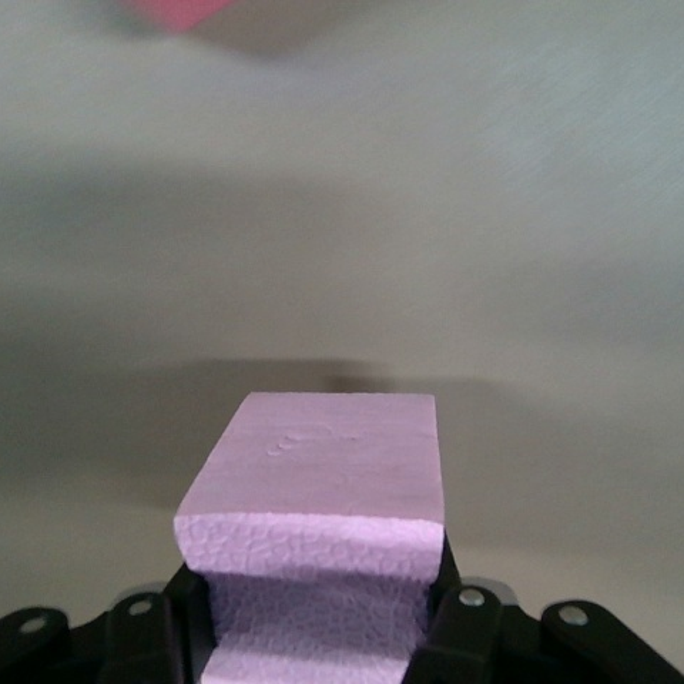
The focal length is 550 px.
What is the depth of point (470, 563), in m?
0.242
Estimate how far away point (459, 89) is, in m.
0.186
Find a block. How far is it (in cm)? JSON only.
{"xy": [309, 520], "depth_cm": 11.6}
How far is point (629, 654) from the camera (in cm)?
9.4
